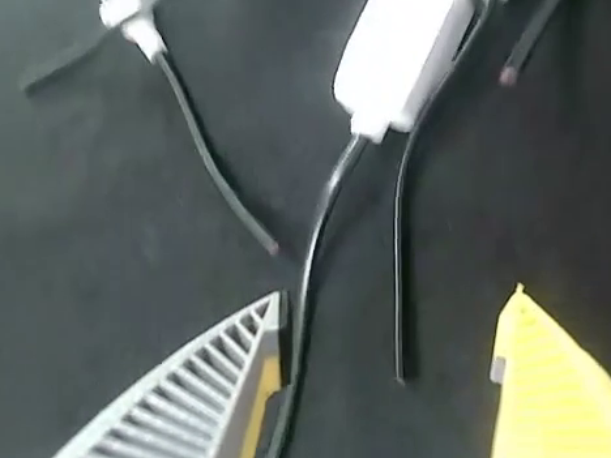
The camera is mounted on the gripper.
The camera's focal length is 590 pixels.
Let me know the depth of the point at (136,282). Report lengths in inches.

Maybe 9.4 inches.

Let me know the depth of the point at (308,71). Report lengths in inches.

Maybe 8.7 inches.

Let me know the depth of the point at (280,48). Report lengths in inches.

Maybe 9.1 inches.

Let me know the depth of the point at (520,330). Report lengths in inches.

Maybe 4.2 inches.

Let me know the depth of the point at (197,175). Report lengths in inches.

Maybe 9.3 inches.

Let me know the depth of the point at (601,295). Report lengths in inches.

Maybe 6.2 inches.

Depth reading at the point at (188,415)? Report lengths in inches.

The point at (188,415) sits about 3.6 inches away.

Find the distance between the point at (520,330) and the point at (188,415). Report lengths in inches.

2.3 inches

